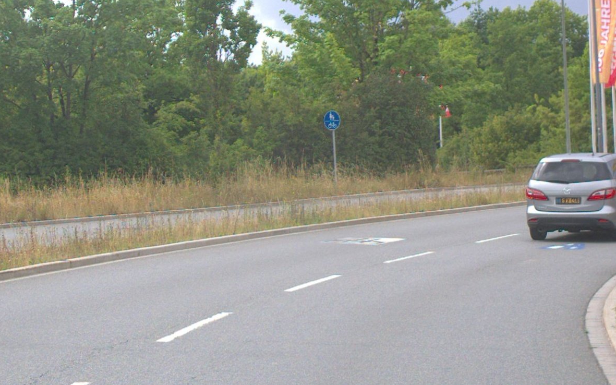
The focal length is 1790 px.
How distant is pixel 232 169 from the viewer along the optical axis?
4917 cm

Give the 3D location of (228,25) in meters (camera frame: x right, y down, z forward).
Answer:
(-2.20, -4.59, 49.47)

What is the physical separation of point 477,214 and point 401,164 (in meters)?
19.8

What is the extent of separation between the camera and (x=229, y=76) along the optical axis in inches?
1934

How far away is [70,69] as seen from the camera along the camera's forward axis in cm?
5296

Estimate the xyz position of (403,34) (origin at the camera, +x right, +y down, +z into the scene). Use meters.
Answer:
(3.54, -5.82, 66.37)

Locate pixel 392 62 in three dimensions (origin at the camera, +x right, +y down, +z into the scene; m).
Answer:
(3.03, -4.62, 64.40)

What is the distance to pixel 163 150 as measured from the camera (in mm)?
54596

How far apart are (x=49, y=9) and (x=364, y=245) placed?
22.4m

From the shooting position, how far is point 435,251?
29510 mm

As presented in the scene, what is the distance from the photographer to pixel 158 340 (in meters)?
15.6

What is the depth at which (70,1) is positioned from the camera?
2005 inches

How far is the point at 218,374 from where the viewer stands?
1296 cm

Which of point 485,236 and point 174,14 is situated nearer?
point 485,236

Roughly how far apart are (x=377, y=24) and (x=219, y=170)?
478 inches

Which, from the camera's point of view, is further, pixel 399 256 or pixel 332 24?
pixel 332 24

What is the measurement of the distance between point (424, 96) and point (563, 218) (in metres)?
30.7

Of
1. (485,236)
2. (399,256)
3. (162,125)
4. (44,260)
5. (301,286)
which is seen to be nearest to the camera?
(301,286)

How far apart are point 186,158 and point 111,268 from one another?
31.2m

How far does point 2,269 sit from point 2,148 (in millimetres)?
29920

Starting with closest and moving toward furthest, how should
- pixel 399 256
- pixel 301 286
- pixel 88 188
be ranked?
pixel 301 286, pixel 399 256, pixel 88 188

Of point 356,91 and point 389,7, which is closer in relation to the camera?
point 356,91

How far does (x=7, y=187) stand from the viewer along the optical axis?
42197 millimetres
